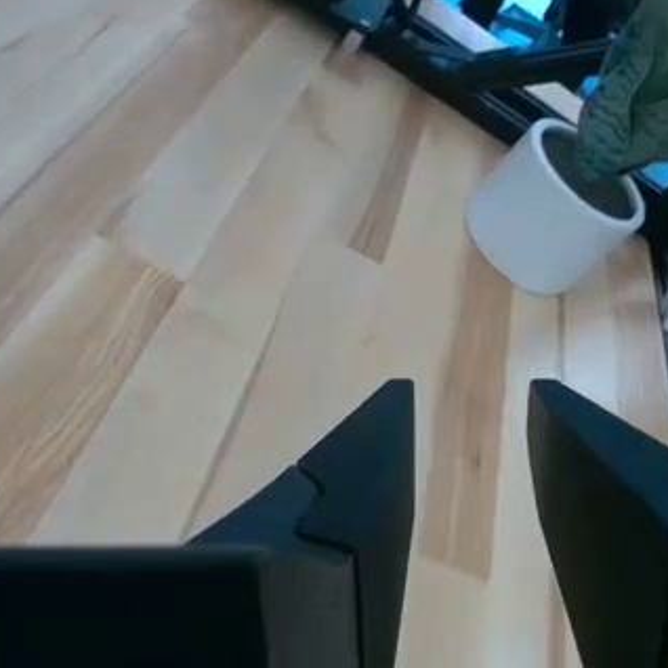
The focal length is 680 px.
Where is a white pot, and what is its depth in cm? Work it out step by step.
Pixel: (561, 209)
Endpoints: (498, 165), (602, 257)
Apparent size = √((602 − 498)² + (257 − 165)²) = 139 px
Physical size ≈ 8.9 cm
Depth = focal length × physical size / apparent size = 680 × 8.9 / 139 = 43.5 cm
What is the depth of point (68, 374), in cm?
25.3
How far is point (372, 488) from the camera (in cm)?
6.9
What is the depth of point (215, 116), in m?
0.384
